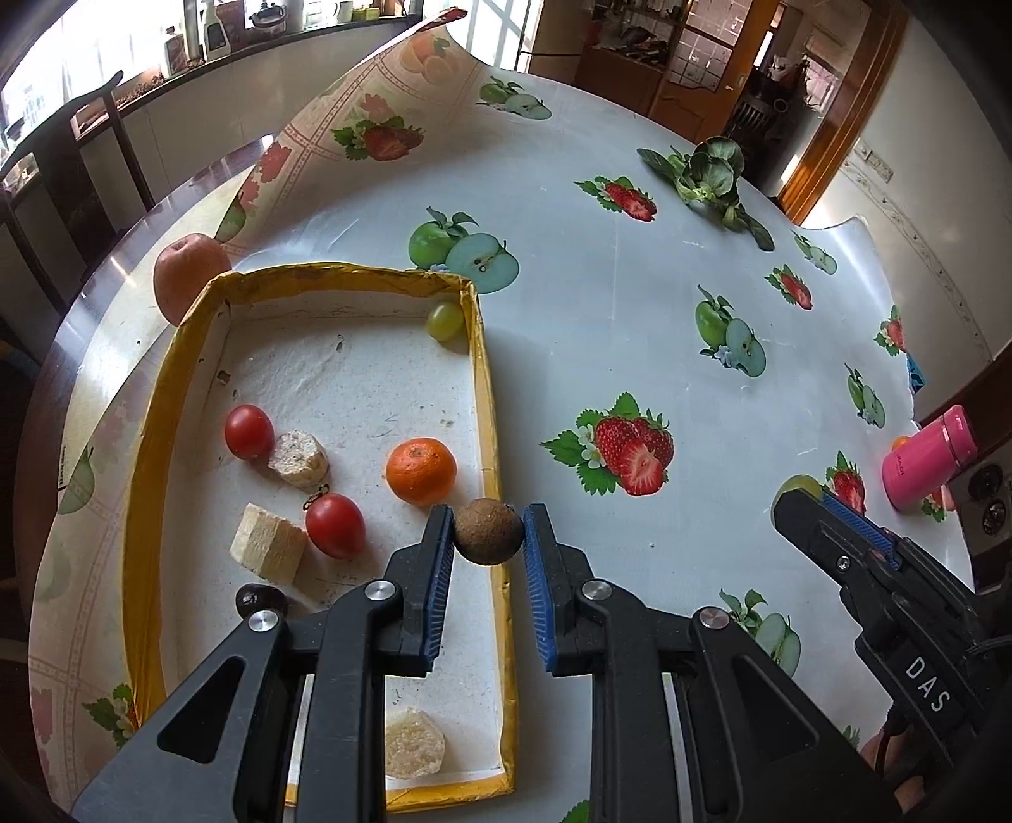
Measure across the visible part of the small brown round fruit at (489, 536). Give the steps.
Real size ≈ 2.0 cm
Edge pixels: (489, 499), (489, 565)
Apparent size = 565 - 499 = 66 px
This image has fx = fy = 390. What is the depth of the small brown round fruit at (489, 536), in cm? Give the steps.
Distance from the camera = focal length × real size / apparent size = 390 × 2.0 / 66 = 11.8 cm
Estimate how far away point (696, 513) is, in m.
0.226
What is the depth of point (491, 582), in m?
0.174
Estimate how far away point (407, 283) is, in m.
0.243
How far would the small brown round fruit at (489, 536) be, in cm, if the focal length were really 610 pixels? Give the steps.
Distance from the camera = focal length × real size / apparent size = 610 × 2.0 / 66 = 18.5 cm
